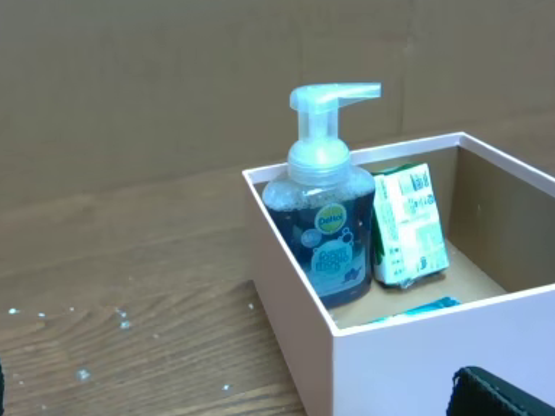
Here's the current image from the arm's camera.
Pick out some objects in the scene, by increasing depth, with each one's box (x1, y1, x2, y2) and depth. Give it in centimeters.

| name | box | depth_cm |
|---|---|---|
| soap dispenser bottle | [262, 83, 381, 307] | 31.6 |
| green and white carton | [372, 164, 449, 288] | 36.2 |

